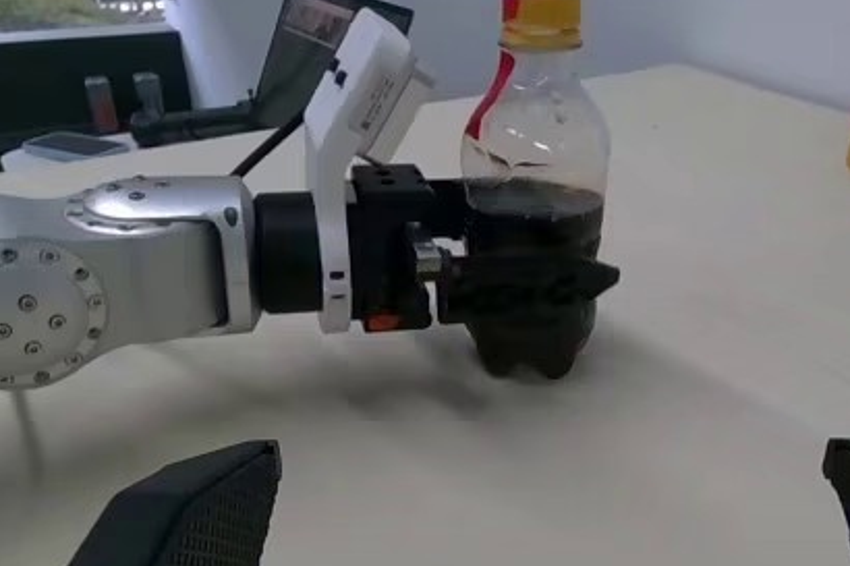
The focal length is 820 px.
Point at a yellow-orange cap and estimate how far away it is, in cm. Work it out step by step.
Pixel: (544, 13)
Edges: (504, 17), (579, 17)
Apparent size = 579 − 504 = 75 px
Real size ≈ 2.8 cm
Depth = focal length × real size / apparent size = 820 × 2.8 / 75 = 30.6 cm
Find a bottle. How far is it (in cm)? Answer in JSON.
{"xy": [537, 137], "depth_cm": 32.2}
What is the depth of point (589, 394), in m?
0.377
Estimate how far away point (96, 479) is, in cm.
32.5
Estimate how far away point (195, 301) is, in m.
0.309
